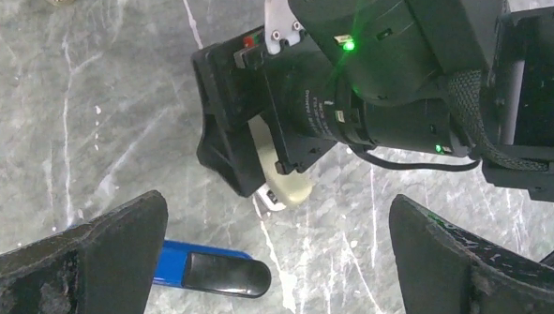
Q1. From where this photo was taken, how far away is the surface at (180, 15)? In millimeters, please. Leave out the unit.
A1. 368

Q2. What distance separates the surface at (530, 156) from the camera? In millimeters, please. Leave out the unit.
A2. 159

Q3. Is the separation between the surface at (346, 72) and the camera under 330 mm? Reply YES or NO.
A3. YES.

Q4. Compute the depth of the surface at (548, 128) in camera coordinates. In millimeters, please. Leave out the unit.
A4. 155

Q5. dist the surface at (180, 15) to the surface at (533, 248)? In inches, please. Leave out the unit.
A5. 20.2

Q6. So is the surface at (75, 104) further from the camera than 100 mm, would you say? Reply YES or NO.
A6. YES.

